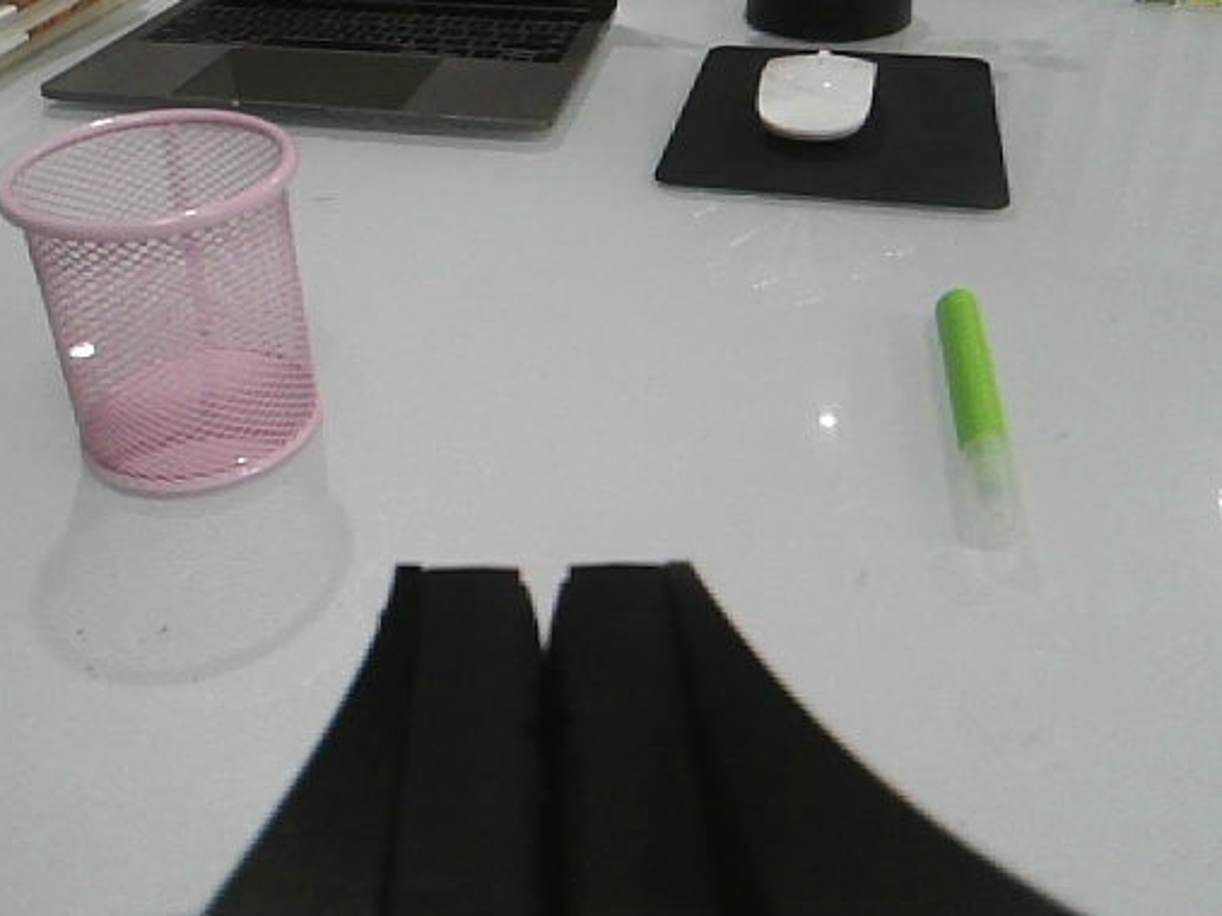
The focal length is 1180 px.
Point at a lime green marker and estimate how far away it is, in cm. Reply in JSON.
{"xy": [991, 500], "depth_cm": 37.0}
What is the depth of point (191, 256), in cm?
34.3
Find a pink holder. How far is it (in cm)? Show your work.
Pixel: (107, 198)
Edges: (141, 115), (175, 490)
Size in the image = √((175 − 141)² + (490 − 115)²) = 377 px
Physical size ≈ 12.7 cm
Depth = focal length × physical size / size in the image = 1180 × 12.7 / 377 = 39.8 cm
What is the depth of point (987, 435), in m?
0.377
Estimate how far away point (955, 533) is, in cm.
35.9
